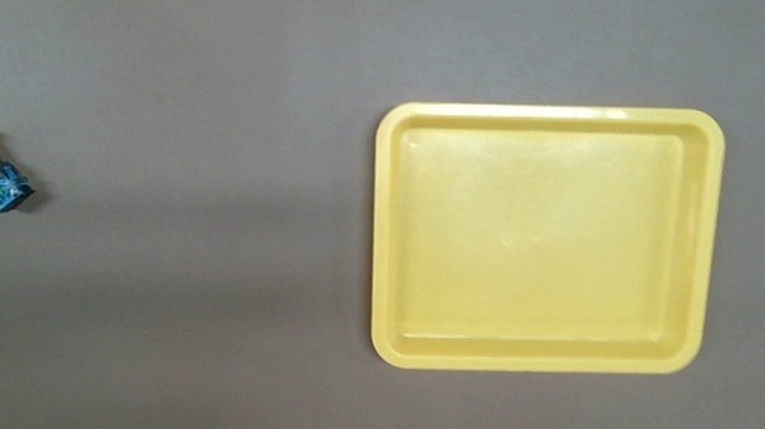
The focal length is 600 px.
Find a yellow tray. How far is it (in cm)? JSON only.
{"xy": [547, 236], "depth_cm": 60.7}
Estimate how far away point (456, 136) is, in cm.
59.1
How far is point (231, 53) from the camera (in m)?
0.579
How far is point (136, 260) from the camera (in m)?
0.614
